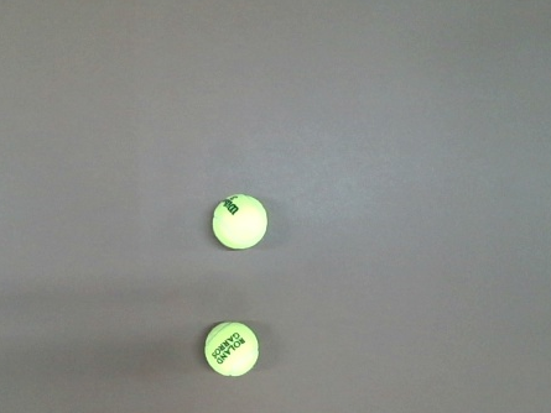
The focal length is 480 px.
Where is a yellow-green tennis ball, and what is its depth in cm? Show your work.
Location: (239, 215)
Edge pixels: (240, 194), (240, 249)
Size in pixels = 249 - 194 = 55 px
Actual size ≈ 6.6 cm
Depth = focal length × actual size / size in pixels = 480 × 6.6 / 55 = 57.6 cm
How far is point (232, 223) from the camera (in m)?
0.571
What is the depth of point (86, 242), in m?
0.634
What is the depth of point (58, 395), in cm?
64.7
